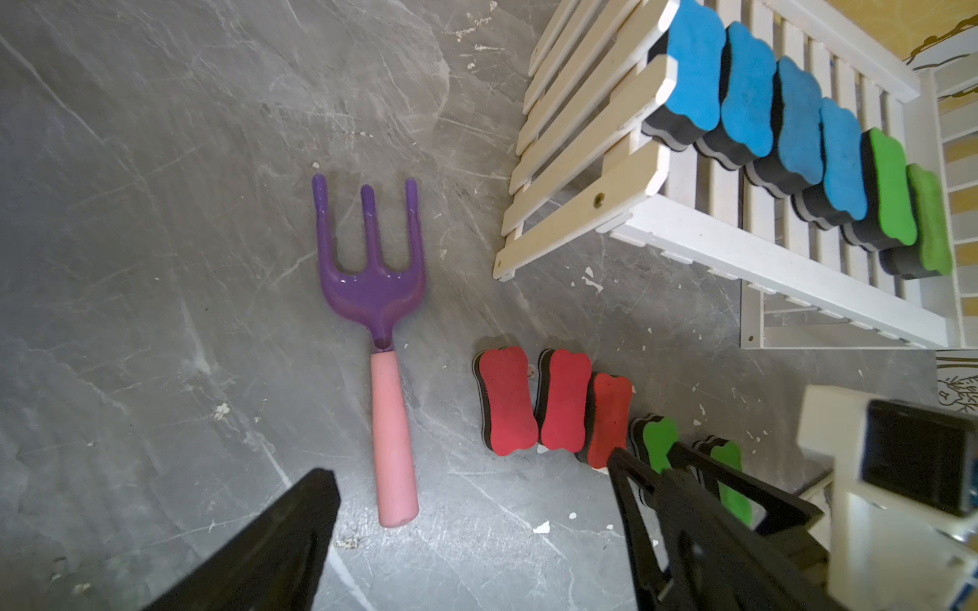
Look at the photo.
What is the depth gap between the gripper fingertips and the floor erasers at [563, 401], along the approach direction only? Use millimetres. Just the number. 139
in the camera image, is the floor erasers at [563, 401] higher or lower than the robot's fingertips higher
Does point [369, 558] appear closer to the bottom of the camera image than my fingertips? yes
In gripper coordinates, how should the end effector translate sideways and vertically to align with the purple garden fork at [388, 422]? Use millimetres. left: 66, then down: 81
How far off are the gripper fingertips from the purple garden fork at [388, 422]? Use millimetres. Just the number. 145
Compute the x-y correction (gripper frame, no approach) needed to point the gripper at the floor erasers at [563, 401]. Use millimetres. right: 56, then down: 99
